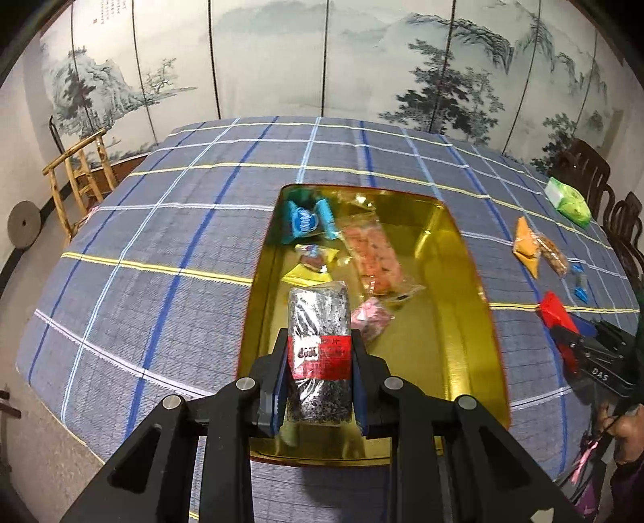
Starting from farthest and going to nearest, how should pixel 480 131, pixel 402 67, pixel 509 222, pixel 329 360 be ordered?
1. pixel 480 131
2. pixel 402 67
3. pixel 509 222
4. pixel 329 360

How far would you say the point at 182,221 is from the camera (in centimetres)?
27.3

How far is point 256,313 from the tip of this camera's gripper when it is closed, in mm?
61

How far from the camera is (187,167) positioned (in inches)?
14.27

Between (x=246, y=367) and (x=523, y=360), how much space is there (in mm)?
255

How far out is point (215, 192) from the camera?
0.31 meters

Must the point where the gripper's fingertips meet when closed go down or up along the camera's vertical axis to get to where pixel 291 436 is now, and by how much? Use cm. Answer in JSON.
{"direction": "down", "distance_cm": 7.9}

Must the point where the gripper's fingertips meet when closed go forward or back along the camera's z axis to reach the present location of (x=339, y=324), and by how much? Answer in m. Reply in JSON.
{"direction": "back", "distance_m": 0.027}

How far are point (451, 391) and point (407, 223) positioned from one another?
18.6 cm

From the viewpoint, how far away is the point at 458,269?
20.5 centimetres

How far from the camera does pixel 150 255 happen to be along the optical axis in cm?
23.8

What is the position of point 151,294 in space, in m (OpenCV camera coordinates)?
(-0.171, 0.021, 0.208)

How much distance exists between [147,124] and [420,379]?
1611 mm

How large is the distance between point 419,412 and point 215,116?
1.30 metres

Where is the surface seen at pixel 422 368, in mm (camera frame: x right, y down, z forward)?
(83, 77, 179)

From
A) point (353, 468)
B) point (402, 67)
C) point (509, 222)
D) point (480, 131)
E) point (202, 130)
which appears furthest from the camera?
point (480, 131)

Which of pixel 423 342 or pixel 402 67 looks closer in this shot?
pixel 423 342

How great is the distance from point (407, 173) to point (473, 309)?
268 mm

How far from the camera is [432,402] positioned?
0.07m

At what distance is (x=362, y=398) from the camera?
0.242 feet

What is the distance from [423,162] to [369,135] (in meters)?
0.14

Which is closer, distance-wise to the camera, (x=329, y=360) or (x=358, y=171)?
(x=329, y=360)

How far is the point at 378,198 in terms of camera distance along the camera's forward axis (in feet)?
0.81

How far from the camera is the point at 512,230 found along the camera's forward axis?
0.973ft

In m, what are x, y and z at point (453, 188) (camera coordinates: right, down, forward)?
(0.220, -0.141, 0.350)

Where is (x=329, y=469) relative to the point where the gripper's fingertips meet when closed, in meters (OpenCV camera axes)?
(0.006, 0.100, 0.001)

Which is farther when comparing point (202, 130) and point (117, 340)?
point (202, 130)
